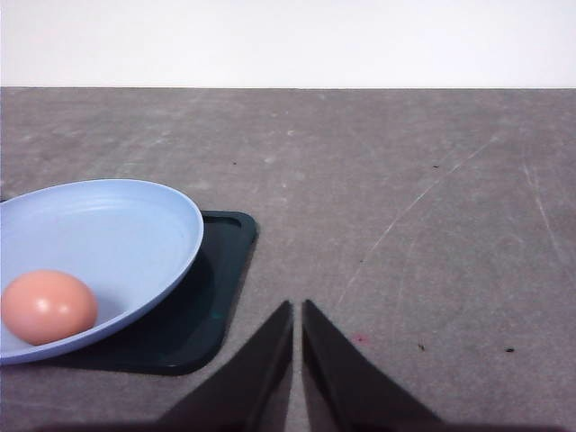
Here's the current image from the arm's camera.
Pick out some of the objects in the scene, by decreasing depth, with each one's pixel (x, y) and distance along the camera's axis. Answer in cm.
light blue plate: [131, 242]; 33.2 cm
black tray: [185, 330]; 25.9 cm
orange ball: [38, 307]; 22.7 cm

